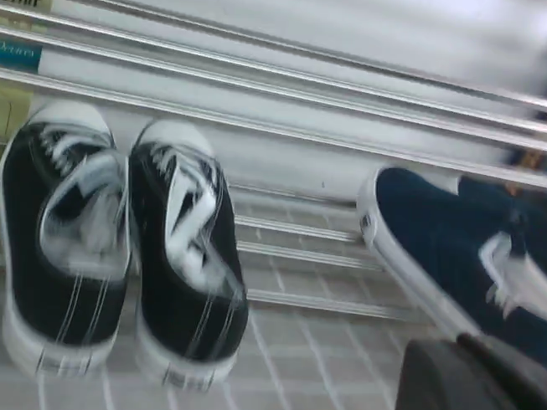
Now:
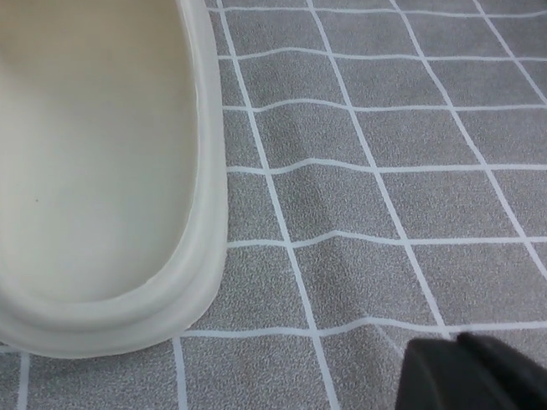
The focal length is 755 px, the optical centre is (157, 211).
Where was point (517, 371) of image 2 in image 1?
on the gripper
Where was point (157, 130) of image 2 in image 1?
out of view
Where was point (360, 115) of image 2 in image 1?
out of view
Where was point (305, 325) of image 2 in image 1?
out of view
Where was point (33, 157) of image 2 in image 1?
out of view
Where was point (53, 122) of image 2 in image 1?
out of view
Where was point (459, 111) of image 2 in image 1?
out of view
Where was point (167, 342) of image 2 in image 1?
out of view
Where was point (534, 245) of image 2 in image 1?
out of view
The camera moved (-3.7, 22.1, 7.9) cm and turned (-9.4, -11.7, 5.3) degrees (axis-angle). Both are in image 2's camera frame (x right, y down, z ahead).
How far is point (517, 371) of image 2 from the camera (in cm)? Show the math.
Match in image 1: it moves with the camera, so can't triangulate
Depth ≈ 10.4 cm
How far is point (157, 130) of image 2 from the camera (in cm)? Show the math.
Match in image 1: out of view, so can't triangulate
Depth ≈ 28.7 cm
